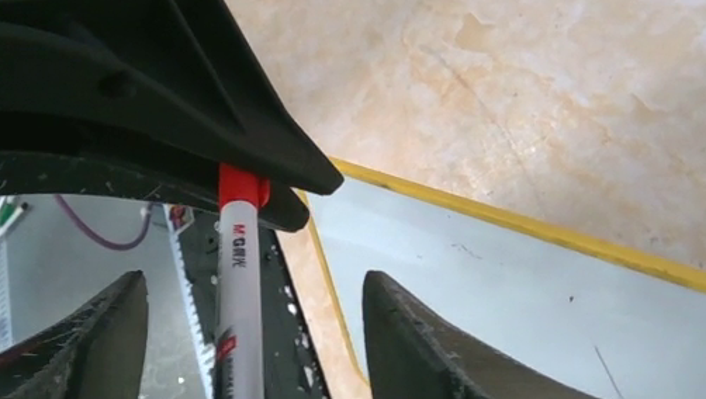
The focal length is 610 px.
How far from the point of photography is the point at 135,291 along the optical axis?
12.8 cm

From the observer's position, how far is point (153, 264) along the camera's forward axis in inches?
25.95

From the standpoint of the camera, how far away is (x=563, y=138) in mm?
448

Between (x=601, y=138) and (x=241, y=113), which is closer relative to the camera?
(x=241, y=113)

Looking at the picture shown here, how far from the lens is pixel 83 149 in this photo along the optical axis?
15.2 centimetres

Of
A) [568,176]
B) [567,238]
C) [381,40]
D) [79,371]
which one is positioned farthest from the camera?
[381,40]

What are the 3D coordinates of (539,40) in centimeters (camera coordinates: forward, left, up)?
(47.6, -13.7, 11.9)

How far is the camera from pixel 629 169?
42.0 centimetres

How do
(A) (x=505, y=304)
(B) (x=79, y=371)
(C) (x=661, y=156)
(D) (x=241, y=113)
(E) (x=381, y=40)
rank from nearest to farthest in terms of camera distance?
(B) (x=79, y=371) < (D) (x=241, y=113) < (A) (x=505, y=304) < (C) (x=661, y=156) < (E) (x=381, y=40)

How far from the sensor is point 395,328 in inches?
4.96

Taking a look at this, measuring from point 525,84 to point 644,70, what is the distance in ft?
0.258

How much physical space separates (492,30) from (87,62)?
0.421 metres

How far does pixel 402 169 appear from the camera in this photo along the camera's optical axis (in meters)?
0.515

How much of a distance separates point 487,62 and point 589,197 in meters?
0.136

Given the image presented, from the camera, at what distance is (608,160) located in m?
0.428

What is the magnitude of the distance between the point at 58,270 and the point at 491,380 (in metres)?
0.796

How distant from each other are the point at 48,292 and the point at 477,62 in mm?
617

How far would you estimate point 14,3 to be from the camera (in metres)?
0.117

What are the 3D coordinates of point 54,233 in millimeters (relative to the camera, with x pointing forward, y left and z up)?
(794, 413, -48)

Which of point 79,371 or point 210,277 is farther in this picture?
point 210,277

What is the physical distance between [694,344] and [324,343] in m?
0.326

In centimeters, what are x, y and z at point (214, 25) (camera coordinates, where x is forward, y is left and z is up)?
(18.7, 4.4, 5.5)

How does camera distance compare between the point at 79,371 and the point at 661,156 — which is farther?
the point at 661,156
